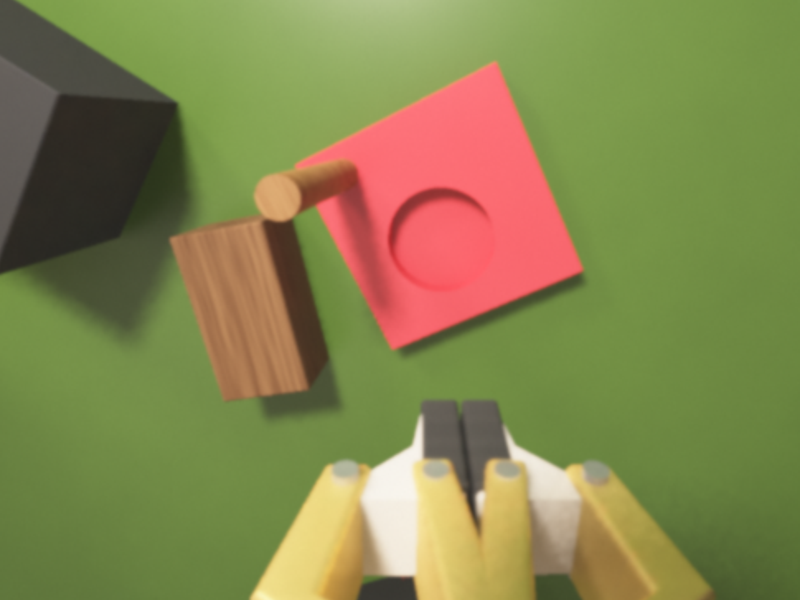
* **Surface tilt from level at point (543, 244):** 0 deg
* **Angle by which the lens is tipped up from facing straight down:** 20 deg
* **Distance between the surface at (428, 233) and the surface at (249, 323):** 3 in
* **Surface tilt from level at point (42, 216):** 90 deg
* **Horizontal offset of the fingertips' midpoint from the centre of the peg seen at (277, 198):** 3 in
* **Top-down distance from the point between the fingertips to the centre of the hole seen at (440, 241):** 1 in
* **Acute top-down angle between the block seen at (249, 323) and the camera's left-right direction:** 78 deg
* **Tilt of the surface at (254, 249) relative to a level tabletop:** 0 deg
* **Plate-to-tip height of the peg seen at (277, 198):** 3 in
